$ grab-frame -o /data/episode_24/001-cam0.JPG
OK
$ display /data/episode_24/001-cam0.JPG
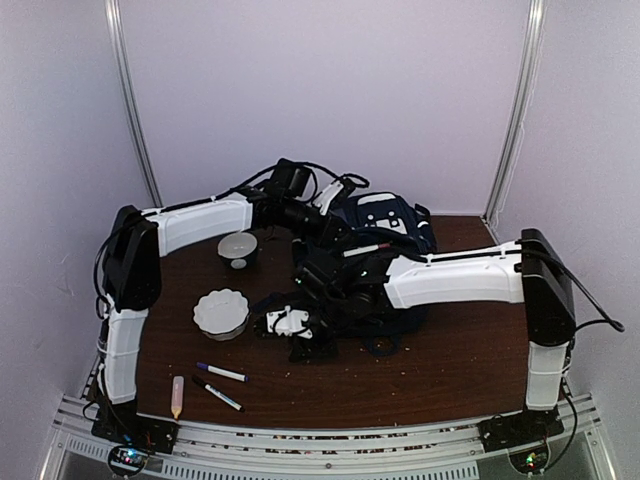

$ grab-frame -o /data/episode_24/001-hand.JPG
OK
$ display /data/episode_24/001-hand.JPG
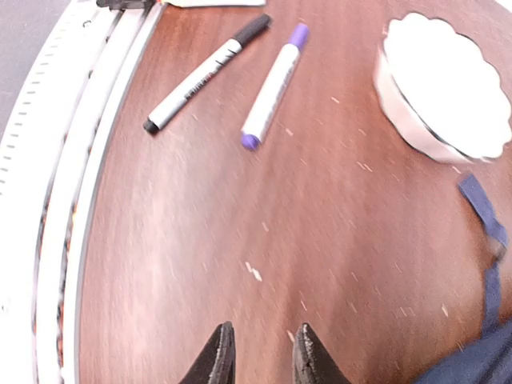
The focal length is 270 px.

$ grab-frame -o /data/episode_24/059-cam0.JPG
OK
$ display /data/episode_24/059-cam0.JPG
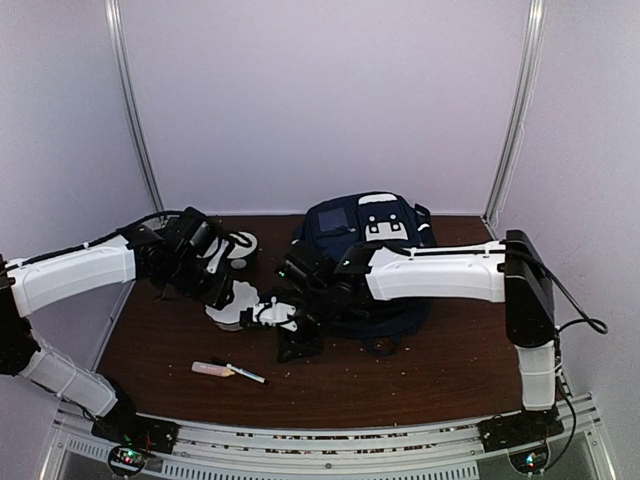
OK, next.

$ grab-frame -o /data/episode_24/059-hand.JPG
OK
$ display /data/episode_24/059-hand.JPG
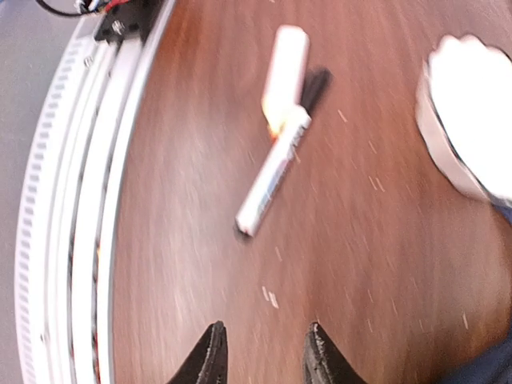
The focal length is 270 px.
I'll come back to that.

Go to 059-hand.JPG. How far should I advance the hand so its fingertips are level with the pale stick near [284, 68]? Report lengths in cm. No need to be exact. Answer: 15
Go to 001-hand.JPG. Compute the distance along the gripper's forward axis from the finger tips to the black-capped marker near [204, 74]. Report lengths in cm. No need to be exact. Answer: 15
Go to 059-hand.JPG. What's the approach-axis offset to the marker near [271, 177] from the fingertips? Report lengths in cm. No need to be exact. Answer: 11
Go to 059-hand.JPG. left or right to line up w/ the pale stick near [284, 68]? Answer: right
